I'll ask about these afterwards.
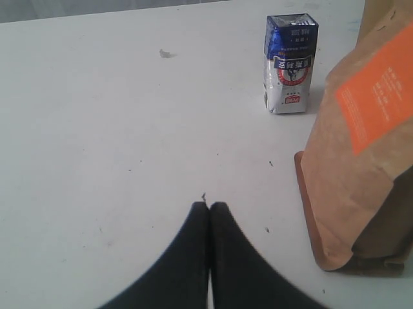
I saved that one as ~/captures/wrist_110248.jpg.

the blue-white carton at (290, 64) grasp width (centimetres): 4.8
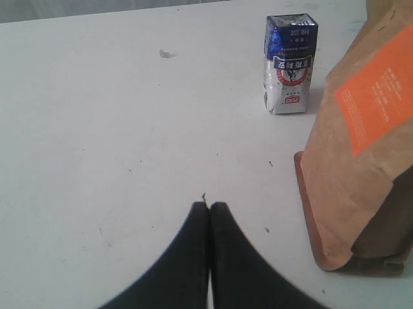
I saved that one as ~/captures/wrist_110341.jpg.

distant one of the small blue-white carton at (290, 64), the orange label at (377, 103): small blue-white carton
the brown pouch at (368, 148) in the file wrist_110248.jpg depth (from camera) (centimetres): 17.4
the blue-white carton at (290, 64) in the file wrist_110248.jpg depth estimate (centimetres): 32.0
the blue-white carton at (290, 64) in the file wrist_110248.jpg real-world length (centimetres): 10.4
